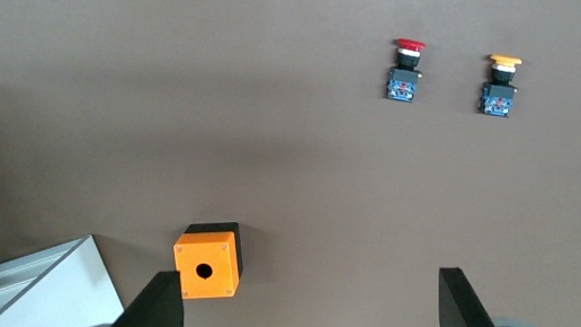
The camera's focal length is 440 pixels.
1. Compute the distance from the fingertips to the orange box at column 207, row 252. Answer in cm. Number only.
44.0
